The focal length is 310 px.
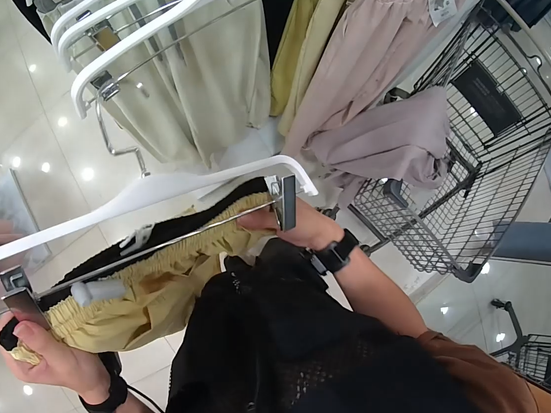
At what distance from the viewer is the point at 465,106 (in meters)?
0.948

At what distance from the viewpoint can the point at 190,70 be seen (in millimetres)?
629

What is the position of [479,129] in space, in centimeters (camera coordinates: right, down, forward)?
(80.5, -31.4, 96.7)

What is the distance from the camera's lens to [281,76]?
0.926 metres

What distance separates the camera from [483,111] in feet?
2.914

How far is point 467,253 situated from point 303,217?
67.2cm

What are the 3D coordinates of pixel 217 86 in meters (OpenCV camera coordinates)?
(-0.141, -0.320, 0.748)

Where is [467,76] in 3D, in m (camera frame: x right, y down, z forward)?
(0.701, -0.468, 0.853)

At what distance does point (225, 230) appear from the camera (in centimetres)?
32.0

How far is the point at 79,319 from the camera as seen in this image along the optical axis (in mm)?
197

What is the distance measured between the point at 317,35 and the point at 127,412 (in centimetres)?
71.0

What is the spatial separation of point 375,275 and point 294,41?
639 millimetres

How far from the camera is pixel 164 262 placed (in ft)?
0.883

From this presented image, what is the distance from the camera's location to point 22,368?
0.151 m

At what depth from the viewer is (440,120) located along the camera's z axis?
2.110 feet
